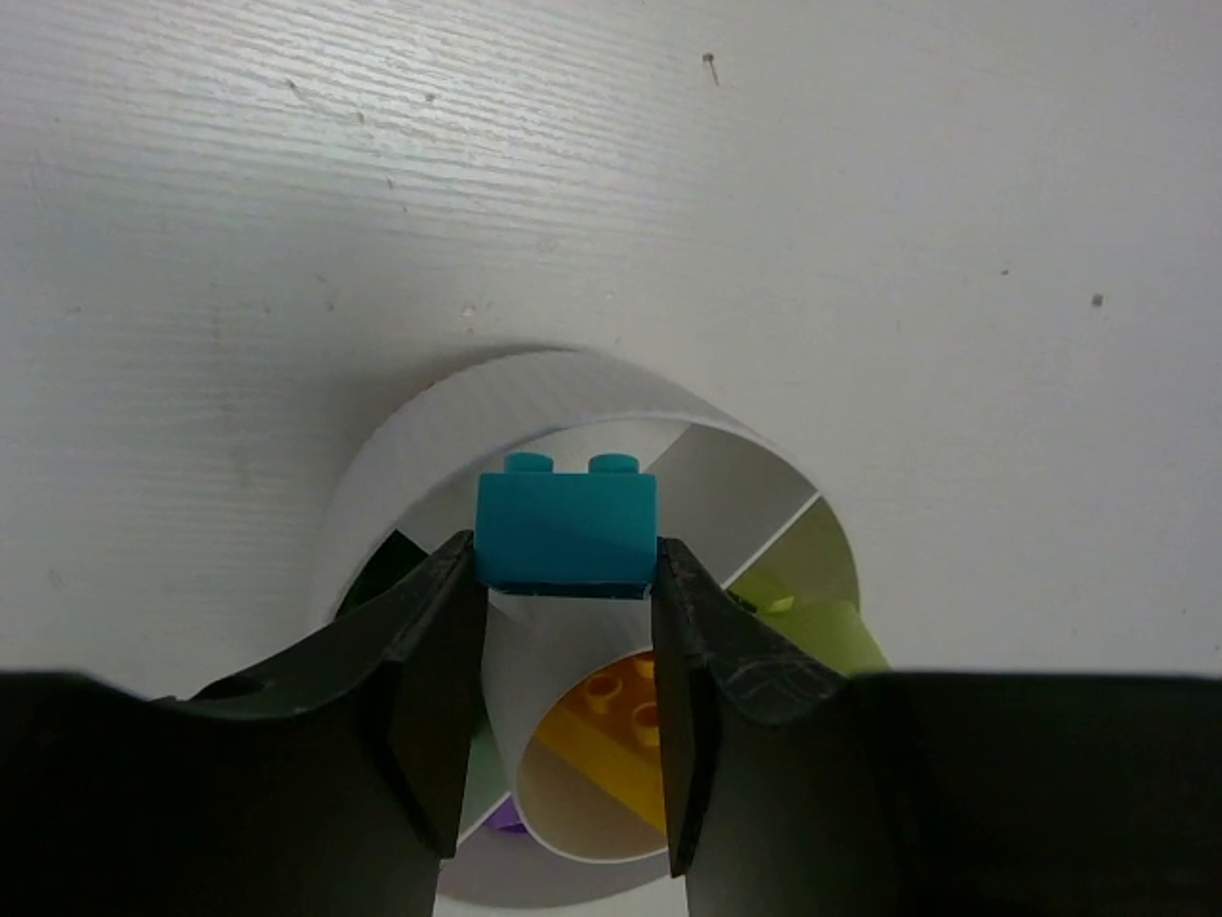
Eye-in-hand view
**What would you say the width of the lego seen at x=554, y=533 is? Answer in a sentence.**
To fit around the lego seen at x=554, y=533, the fingers should spread 0.021 meters.

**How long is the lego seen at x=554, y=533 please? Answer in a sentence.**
The physical length of the lego seen at x=554, y=533 comes to roughly 0.032 meters.

